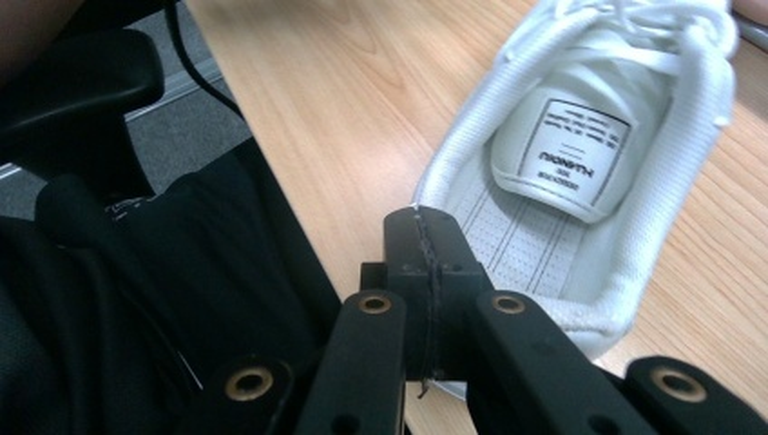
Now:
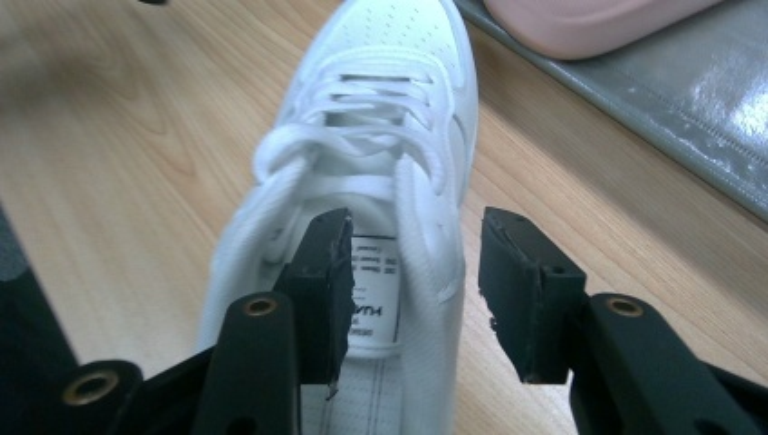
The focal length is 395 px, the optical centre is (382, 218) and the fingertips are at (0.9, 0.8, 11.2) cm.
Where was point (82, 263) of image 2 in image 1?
[301, 144]
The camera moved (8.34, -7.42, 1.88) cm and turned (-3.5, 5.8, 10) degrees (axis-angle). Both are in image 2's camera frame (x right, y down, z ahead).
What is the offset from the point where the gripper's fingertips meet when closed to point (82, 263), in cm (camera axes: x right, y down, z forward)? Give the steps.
Match in image 1: (301, 144)
Lens distortion: small
Corrected for the turn = (301, 144) rotated by (3.5, -5.8, -10) degrees = (243, 136)
Shift in x = 243 - 82 = 161 px
Pixels from centre = 243 - 382 = -139 px
Depth = (focal length * move right - pixels from centre * move ahead) / shift = (395 * 8.34 - (-139) * 1.88) / 161 = (3294.3 - (-261.32)) / 161 = 3555.62 / 161 = 22.1 cm
Right of the camera ~ -17.0 cm
Down from the camera ~ 2.6 cm
Offset = (right, down, depth) - fingertips = (-17.0, 2.6, 22.1) - (0.9, 0.8, 11.2) = (-17.9, 1.8, 10.9) cm
Between the fingers? no
